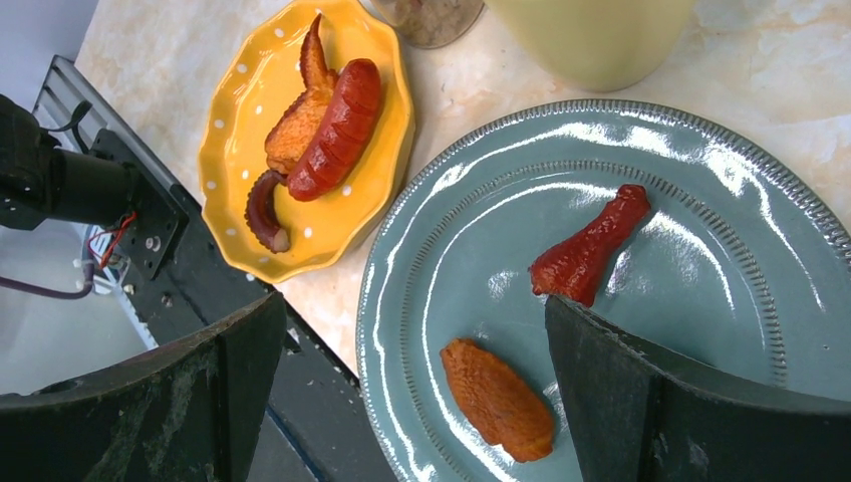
<question>To make more packing room between the gripper and the sausage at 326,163, which direction should the sausage be pushed, as seen from the camera, left or right?</question>
<answer>left</answer>
<question>If the image centre were the origin and the x-axis pointed left, would the grey-blue plate at 728,286's x value be positive or negative?</question>
<answer>negative</answer>
<question>To back off from the sausage, should the gripper head left or right in the camera's view?</question>
<answer>right</answer>
<question>To get the grey-blue plate at 728,286 out of the picture by the longest sideways route, do I slide it right or left?</question>
<answer>left</answer>
